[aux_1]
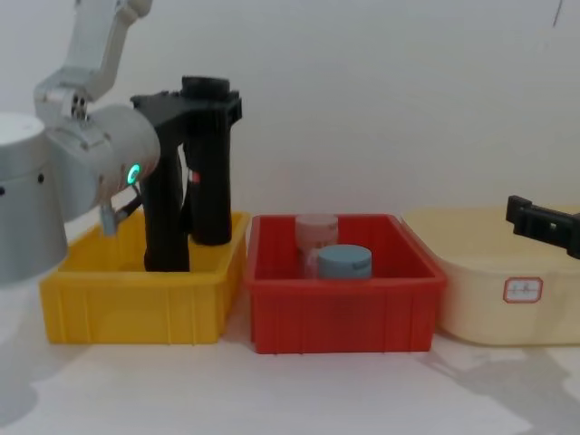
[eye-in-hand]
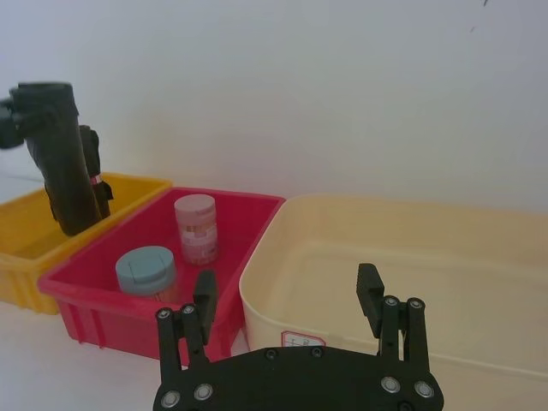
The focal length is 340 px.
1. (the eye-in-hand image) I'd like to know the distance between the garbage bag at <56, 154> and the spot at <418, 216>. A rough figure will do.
~17 in.
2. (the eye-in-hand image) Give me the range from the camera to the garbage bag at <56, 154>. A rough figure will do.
~13 in.
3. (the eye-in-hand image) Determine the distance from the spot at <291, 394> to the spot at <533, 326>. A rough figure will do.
~14 in.
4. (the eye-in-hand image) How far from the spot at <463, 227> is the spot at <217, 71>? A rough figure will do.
~16 in.
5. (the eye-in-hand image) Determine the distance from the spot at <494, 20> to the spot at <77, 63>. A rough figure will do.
~24 in.
